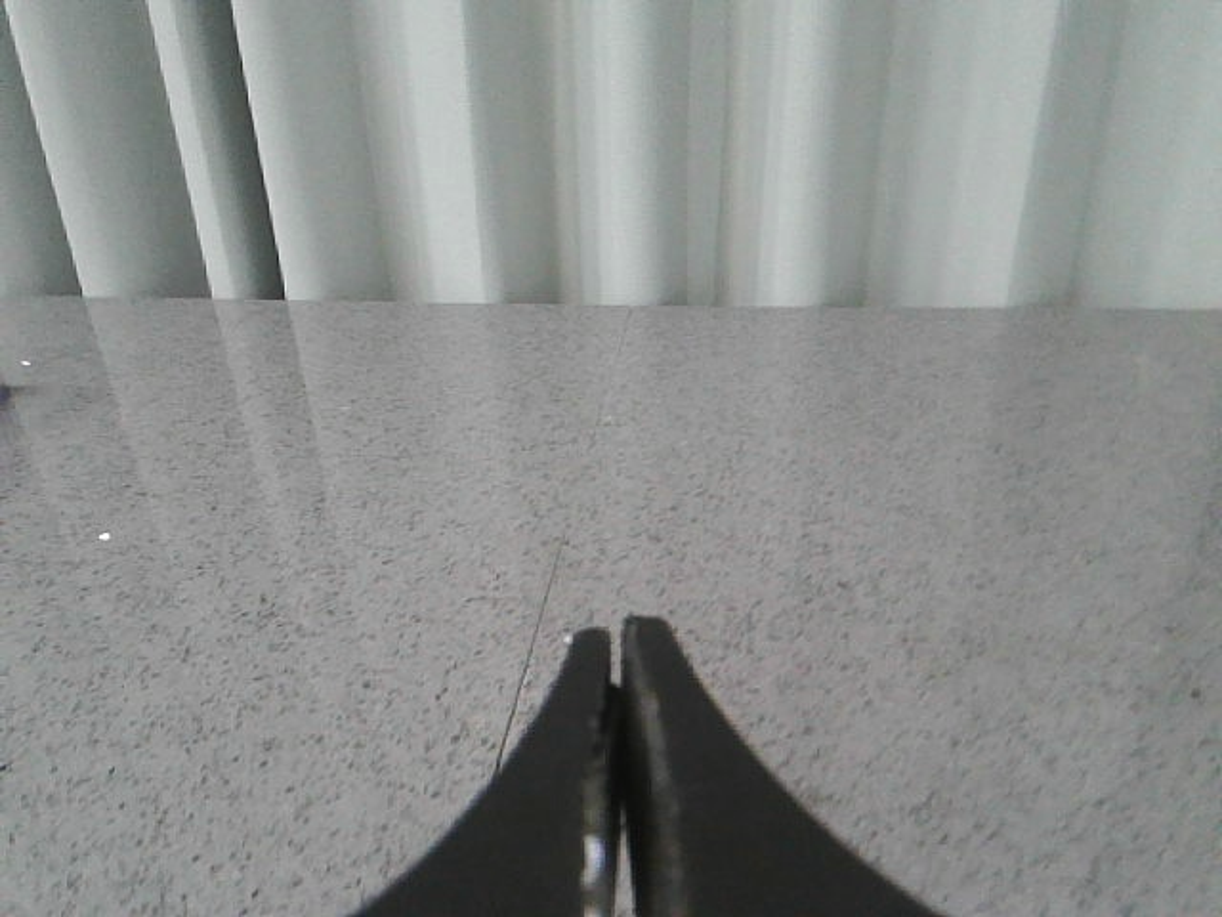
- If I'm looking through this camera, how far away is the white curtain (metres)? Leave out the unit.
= 0.667
